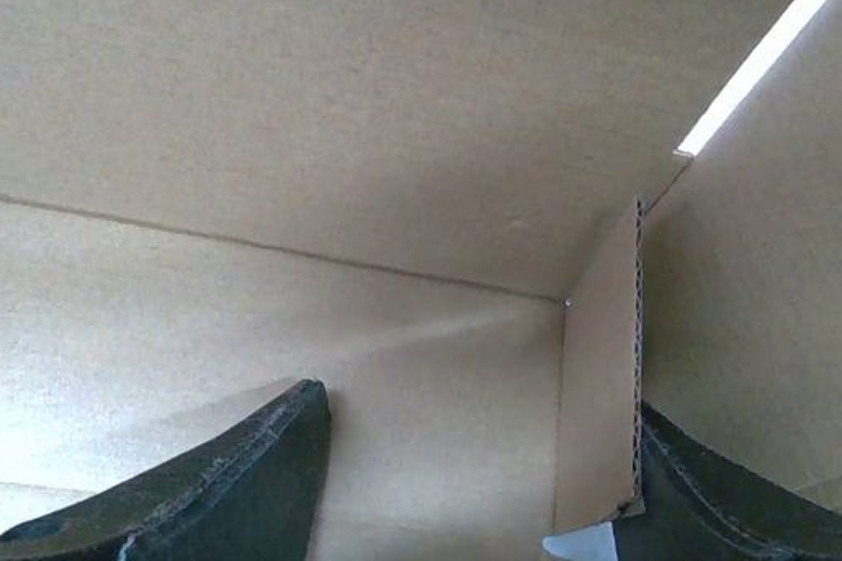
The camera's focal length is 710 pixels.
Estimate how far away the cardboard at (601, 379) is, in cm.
13.9
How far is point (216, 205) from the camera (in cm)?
14.2
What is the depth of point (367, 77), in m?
0.109
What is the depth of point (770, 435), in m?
0.109
